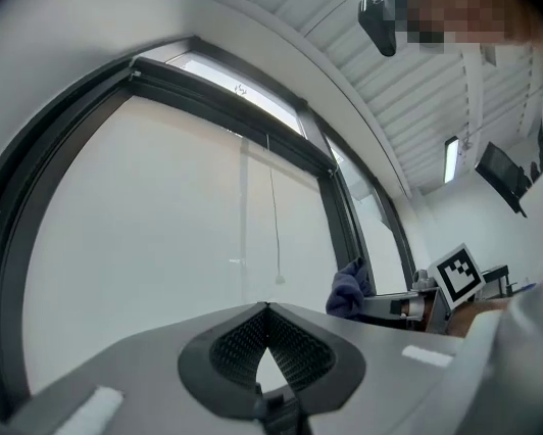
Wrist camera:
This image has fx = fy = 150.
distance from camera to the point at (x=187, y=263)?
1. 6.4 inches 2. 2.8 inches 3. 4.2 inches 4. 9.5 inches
4
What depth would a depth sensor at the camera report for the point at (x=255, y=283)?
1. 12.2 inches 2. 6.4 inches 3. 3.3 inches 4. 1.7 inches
1
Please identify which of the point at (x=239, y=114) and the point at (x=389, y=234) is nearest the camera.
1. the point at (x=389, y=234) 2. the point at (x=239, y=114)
2
